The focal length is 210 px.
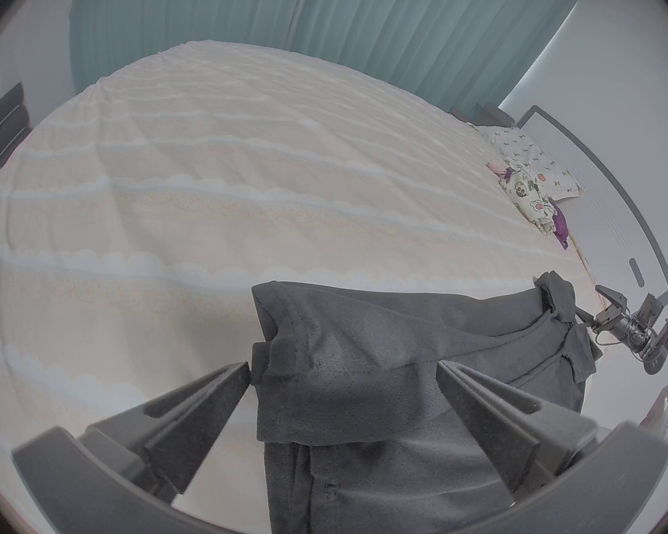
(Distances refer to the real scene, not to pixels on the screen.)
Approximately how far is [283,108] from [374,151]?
15.3 centimetres

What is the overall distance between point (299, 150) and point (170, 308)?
0.198 m

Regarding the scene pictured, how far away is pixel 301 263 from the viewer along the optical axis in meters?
0.143

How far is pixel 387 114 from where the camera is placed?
41.2 centimetres

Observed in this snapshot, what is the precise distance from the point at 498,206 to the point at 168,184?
565mm

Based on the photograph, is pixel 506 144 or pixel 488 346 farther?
pixel 506 144

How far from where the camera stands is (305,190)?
0.181m

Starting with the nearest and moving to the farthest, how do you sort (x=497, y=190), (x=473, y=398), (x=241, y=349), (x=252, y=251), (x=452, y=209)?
(x=473, y=398), (x=241, y=349), (x=252, y=251), (x=452, y=209), (x=497, y=190)

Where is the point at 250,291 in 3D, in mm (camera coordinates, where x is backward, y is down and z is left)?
(-122, 15, 52)

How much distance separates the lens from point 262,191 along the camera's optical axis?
163mm

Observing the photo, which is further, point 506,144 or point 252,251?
point 506,144

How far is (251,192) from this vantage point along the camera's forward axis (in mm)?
159

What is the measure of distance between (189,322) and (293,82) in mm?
500

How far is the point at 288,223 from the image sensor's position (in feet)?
0.513

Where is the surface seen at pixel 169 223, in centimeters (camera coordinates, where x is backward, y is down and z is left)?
(-12.1, -3.1, 11.6)

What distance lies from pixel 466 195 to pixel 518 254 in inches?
5.74

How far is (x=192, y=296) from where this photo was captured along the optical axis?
0.107 metres

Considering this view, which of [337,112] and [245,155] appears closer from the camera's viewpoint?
[245,155]

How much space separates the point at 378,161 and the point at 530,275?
33.2 cm

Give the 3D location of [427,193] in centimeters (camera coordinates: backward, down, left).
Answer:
(-26.0, -10.2, -13.0)

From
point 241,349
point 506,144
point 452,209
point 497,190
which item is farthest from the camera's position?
point 506,144

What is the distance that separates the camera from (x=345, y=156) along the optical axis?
0.771ft

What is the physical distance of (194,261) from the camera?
117mm
